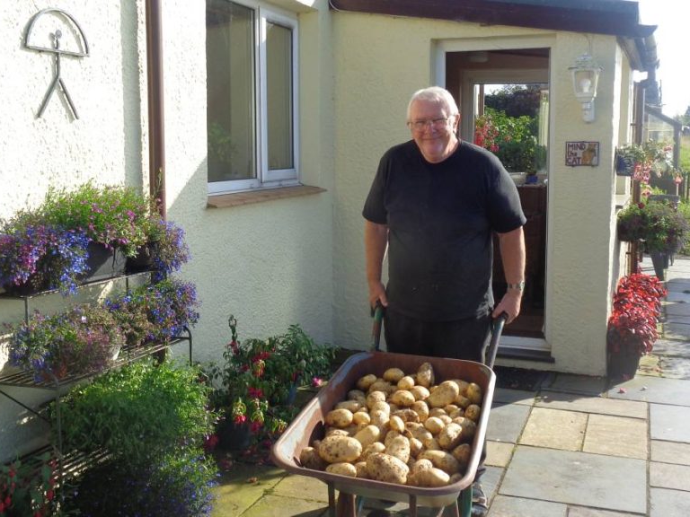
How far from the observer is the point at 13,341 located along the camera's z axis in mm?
3348

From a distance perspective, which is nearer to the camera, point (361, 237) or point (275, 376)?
point (275, 376)

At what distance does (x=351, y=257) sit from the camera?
6.71 metres

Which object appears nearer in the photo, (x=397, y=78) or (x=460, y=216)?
(x=460, y=216)

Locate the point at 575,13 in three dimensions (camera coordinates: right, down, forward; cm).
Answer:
(164, -174, 572)

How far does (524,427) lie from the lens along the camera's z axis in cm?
509

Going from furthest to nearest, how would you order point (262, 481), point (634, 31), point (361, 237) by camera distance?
point (361, 237) → point (634, 31) → point (262, 481)

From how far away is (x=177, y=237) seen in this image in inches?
162

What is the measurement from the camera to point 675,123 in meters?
14.6

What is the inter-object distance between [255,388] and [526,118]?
5419mm

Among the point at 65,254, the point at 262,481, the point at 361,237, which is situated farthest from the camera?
the point at 361,237

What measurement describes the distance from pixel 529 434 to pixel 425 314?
63.0 inches

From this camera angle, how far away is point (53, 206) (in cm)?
355

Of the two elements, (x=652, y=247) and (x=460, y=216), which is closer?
(x=460, y=216)

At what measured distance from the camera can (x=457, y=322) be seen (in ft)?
12.6

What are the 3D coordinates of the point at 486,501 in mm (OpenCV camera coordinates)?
(701, 1205, 4010)

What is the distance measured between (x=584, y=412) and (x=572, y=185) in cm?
170

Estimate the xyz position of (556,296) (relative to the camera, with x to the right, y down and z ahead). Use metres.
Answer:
(1.62, 0.29, 6.18)

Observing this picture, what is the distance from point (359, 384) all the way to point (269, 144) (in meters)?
3.07

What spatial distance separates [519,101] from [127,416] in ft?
21.6

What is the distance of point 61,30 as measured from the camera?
3756mm

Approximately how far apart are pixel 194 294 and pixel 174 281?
0.46ft

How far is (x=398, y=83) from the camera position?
6381mm
